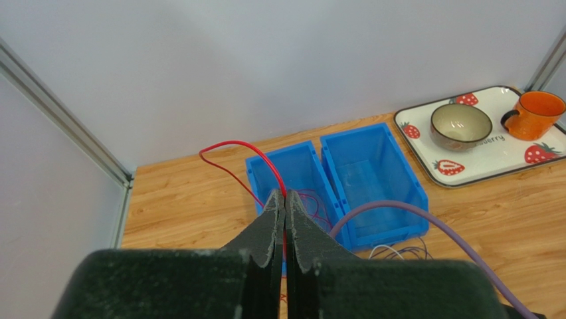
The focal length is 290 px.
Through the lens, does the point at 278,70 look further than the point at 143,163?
No

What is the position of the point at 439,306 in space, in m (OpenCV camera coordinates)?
(0.016, 0.015, 0.030)

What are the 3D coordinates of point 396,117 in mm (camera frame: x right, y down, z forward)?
(296, -122, 781)

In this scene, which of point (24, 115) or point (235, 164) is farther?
point (235, 164)

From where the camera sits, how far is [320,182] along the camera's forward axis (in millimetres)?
601

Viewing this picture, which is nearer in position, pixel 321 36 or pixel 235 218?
pixel 321 36

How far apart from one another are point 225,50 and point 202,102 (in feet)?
0.48

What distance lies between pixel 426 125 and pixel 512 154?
20.0cm

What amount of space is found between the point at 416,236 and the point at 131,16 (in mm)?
672

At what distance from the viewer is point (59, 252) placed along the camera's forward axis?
56.2 cm

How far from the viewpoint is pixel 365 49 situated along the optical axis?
2.105ft

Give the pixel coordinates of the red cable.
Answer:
(233, 142)

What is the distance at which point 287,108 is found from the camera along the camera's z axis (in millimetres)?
738

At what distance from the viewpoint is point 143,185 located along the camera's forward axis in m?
0.77

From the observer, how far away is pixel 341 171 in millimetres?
707

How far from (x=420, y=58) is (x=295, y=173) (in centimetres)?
40.6

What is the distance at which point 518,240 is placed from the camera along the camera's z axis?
1.819ft

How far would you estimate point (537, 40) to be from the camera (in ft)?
2.30
